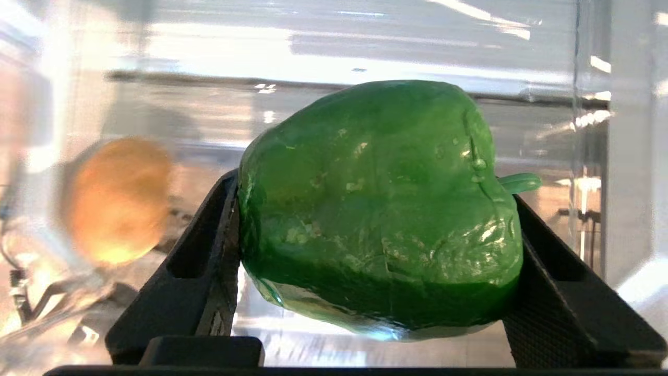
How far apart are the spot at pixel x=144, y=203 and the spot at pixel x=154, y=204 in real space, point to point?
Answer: 6 mm
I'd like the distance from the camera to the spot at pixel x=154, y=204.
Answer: 233 mm
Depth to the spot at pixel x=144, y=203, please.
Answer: 229 mm
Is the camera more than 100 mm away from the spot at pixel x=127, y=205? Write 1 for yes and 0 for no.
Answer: 1
